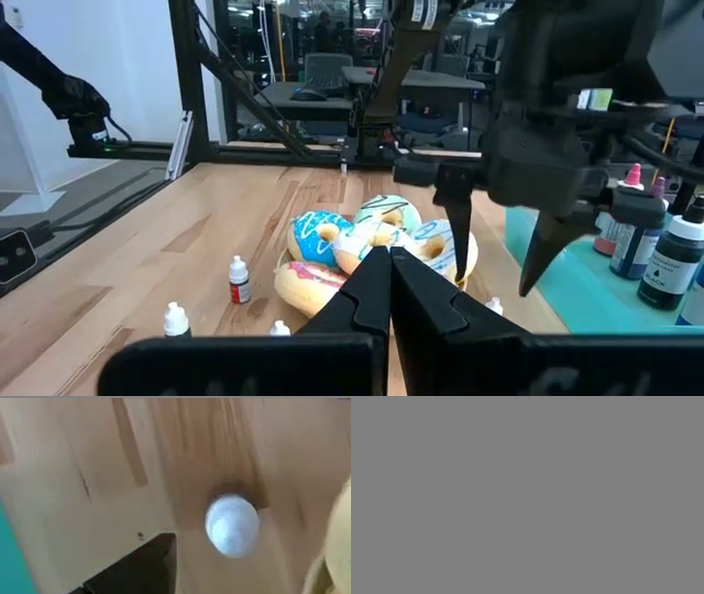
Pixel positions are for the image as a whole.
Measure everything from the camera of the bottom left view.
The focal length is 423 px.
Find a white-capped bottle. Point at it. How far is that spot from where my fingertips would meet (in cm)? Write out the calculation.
Where the fingertips would meet: pixel (273, 557), depth ≈ 11.0 cm
White-capped bottle: pixel (232, 523), depth ≈ 13.8 cm
Forward = object depth − fingertip depth = 13.8 − 11.0 = 2.8 cm
Right of the fingertips ≈ -1.1 cm
Down from the fingertips ≈ -0.6 cm
Distance = √(forward² + right² + down²) = √(2.8² + (-1.1)² + (-0.6)²) = 3.1 cm
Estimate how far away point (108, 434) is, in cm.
16.2
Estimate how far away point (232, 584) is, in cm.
17.4
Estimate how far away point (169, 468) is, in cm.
16.5
